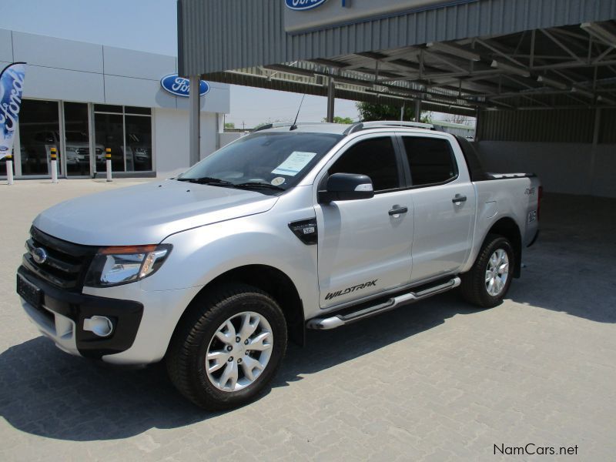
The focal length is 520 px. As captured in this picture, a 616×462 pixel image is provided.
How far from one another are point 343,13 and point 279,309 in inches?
292

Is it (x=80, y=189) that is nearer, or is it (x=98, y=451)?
(x=98, y=451)

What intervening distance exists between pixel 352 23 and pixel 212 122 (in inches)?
696

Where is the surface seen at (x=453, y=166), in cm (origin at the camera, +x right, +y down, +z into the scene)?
(143, -63, 507)

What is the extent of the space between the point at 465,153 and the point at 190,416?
11.9 feet

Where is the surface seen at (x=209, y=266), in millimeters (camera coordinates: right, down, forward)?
(-589, 210, 3094)

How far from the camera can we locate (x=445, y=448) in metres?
3.01

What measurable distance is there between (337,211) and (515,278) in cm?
374

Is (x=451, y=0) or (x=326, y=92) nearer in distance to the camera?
(x=451, y=0)

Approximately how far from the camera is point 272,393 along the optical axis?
3.62 meters

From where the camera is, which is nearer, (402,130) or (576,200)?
(402,130)

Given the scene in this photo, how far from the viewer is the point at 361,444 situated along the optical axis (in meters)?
3.03

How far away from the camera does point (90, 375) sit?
3.83m

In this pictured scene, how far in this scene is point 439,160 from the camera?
494cm

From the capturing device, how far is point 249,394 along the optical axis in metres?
3.41

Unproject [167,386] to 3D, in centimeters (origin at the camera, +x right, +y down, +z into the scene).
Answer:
(-101, 111, 371)

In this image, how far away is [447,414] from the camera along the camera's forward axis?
11.1ft

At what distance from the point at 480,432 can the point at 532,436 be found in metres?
0.31

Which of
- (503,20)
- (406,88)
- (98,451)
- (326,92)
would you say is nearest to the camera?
(98,451)

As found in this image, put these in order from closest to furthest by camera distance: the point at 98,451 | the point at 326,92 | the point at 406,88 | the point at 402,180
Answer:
the point at 98,451 < the point at 402,180 < the point at 406,88 < the point at 326,92

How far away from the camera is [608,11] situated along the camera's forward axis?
6324 millimetres

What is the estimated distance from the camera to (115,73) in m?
21.6

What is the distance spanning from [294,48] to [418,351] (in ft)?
25.8
